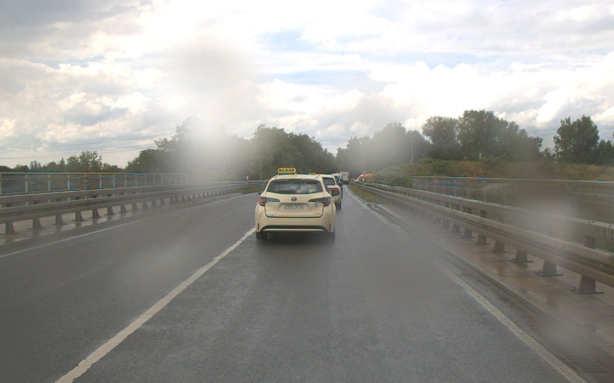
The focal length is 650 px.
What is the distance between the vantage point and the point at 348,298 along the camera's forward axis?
25.6 feet

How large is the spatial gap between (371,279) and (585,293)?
2.95 m

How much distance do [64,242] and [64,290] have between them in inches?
234

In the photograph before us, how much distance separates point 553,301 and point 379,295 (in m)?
2.04

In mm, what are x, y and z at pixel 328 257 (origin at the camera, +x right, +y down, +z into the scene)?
(391, 1109, 11534)

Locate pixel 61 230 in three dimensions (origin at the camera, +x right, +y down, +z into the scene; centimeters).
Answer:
(-596, 88, 1612)

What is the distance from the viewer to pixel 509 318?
684cm

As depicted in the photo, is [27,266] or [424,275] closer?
[424,275]

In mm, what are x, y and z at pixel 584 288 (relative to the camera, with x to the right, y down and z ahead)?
(3316, 1111, 7650)

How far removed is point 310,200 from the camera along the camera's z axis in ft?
44.2

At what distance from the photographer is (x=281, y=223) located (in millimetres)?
13452

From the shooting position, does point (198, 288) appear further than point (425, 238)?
No

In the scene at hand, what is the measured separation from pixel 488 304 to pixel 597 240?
1.44 meters

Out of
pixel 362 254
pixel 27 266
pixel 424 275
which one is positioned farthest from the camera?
pixel 362 254

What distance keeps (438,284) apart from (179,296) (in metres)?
3.43

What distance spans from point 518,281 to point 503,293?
25.1 inches

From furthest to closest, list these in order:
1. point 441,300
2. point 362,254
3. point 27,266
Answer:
point 362,254
point 27,266
point 441,300

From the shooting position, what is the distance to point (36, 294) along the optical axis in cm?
825

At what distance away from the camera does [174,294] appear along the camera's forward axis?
26.6ft

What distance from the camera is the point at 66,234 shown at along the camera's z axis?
51.5ft

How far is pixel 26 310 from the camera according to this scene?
7.06 meters

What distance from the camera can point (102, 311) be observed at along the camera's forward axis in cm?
716
